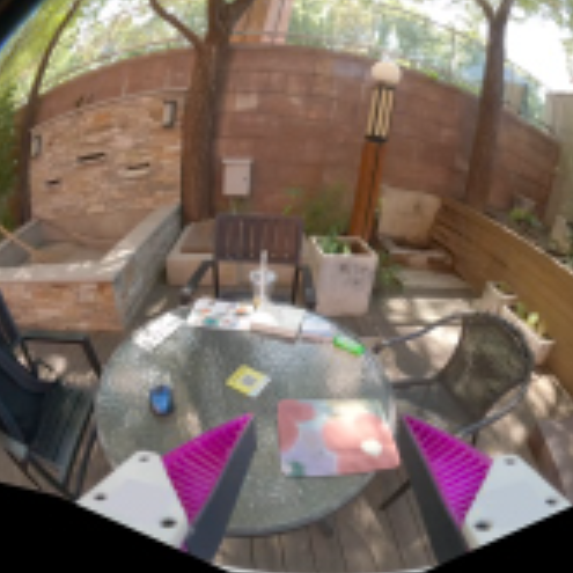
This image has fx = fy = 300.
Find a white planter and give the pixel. x=342, y=269
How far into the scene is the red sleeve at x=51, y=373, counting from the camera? I can't tell, because I don't see any red sleeve.
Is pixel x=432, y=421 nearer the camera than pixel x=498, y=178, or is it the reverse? pixel x=432, y=421
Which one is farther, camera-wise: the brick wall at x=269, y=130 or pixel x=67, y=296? the brick wall at x=269, y=130
